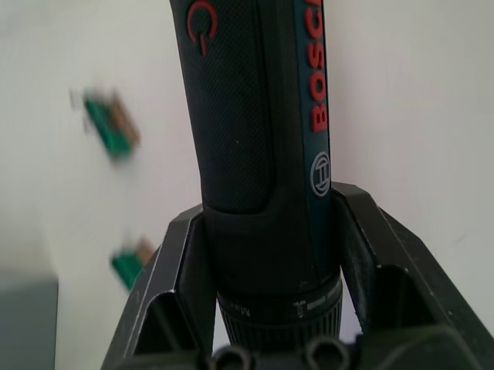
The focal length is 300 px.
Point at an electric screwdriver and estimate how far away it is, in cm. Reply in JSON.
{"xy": [252, 54], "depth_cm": 6.1}
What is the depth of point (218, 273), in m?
0.081
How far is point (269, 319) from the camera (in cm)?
7.8
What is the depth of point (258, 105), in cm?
6.3
